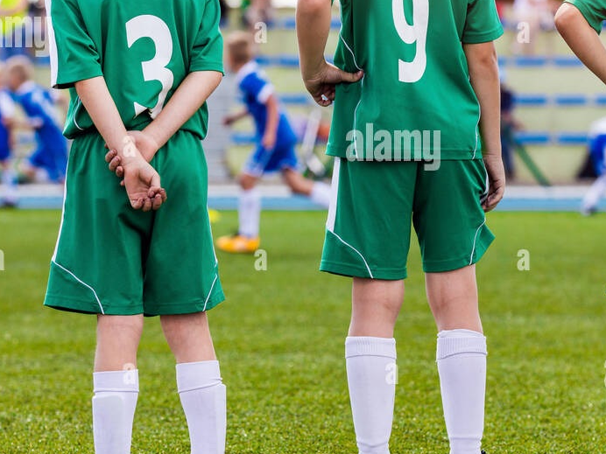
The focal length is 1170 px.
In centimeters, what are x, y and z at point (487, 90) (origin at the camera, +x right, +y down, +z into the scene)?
(55, -41, 346)

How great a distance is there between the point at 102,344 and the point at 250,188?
7.96 meters

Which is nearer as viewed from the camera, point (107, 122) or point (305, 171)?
point (107, 122)

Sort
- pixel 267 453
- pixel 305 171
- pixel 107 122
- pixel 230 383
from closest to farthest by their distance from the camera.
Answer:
pixel 107 122, pixel 267 453, pixel 230 383, pixel 305 171

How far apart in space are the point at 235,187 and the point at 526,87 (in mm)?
6081

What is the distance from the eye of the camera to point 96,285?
317 centimetres

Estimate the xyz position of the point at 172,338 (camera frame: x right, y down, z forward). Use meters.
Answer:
(-0.36, 0.31, 3.29)

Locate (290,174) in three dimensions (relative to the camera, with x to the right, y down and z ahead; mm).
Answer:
(-121, -505, 11305)

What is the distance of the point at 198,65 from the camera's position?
327 cm

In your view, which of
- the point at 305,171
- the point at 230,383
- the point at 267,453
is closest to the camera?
the point at 267,453

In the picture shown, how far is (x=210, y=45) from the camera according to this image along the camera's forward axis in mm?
3298

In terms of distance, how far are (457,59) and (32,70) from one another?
20174mm

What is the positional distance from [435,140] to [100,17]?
984 mm

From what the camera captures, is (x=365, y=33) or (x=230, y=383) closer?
(x=365, y=33)

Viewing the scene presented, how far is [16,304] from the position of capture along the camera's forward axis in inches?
304

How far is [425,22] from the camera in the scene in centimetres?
335

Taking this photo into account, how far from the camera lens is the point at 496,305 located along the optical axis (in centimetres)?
742

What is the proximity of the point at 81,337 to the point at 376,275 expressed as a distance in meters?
3.45

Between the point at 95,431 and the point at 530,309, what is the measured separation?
4.52m

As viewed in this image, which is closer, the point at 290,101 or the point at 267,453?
the point at 267,453

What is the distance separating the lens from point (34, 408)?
4730mm

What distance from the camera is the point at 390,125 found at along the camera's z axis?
331 cm

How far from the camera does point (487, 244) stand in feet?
11.5
